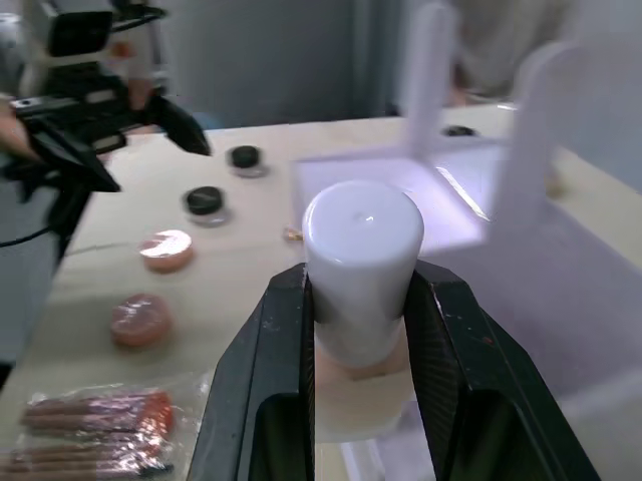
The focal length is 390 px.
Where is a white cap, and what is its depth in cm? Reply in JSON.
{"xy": [361, 250], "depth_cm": 7.7}
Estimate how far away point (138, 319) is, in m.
0.360
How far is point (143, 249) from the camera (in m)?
0.441
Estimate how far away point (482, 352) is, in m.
0.062
